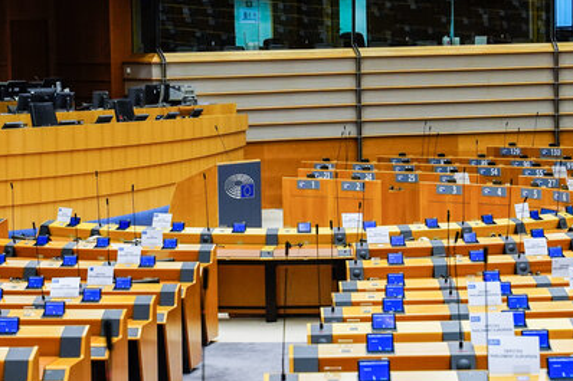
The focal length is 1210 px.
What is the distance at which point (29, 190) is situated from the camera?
17.7m

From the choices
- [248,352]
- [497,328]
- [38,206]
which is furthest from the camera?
[38,206]

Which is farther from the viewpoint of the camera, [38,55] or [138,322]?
[38,55]

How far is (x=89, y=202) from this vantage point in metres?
18.5

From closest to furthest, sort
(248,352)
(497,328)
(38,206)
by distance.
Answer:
(497,328) < (248,352) < (38,206)

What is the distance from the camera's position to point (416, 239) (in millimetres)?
13445

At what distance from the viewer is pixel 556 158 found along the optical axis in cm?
2135

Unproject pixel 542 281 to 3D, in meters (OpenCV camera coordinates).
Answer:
(2.24, 0.79, 10.69)

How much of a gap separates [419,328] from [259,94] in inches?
634

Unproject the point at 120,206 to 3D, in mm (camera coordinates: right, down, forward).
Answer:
(-2618, 249, 18985)

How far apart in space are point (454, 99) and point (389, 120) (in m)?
1.41

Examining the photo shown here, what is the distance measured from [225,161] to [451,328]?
13177 millimetres

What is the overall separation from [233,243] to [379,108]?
1141cm

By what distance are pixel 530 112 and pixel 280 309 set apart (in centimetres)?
1294

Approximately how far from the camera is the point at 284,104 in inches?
954

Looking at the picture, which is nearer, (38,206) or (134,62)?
(38,206)

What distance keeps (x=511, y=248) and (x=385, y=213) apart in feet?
22.4

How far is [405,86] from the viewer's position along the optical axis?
24638 millimetres

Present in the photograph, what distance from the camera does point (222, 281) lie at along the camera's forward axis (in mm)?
13581

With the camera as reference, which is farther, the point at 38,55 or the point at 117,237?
the point at 38,55

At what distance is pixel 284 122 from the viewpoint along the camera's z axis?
24.3 metres

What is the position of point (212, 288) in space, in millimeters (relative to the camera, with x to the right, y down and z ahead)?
(-757, 998, 12351)

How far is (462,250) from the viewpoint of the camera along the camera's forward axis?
1272 centimetres
